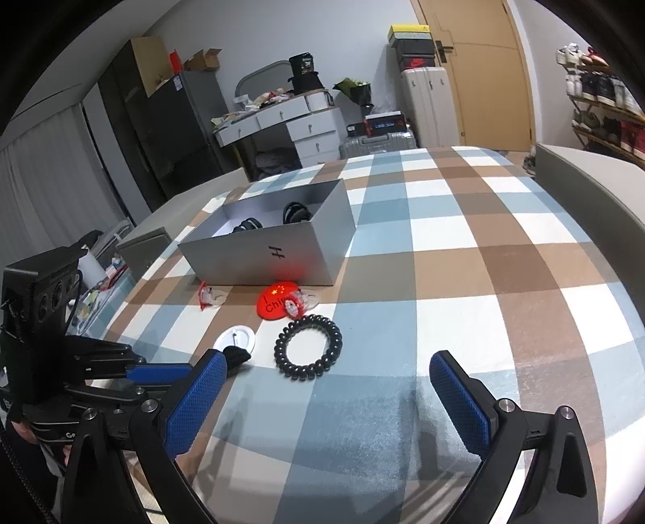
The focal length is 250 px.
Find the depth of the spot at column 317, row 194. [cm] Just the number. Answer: 26.7
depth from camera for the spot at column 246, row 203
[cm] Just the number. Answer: 30.2
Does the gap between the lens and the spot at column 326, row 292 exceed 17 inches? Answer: No
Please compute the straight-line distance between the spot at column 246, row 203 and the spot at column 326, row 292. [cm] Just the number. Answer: 17.7
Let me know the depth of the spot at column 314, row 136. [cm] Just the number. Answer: 155.7
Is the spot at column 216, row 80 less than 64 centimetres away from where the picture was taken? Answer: No
